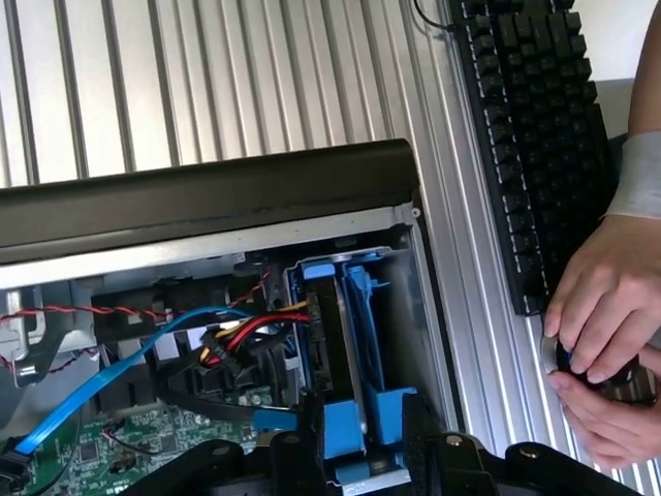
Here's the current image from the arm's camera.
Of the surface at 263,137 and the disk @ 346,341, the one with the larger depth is the surface at 263,137.
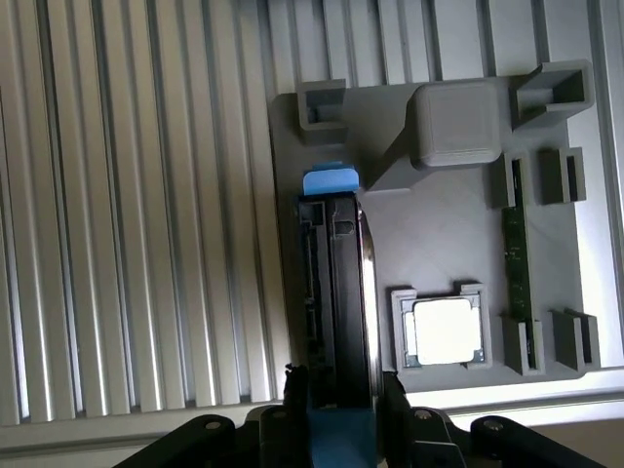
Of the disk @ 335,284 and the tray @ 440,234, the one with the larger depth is the tray.
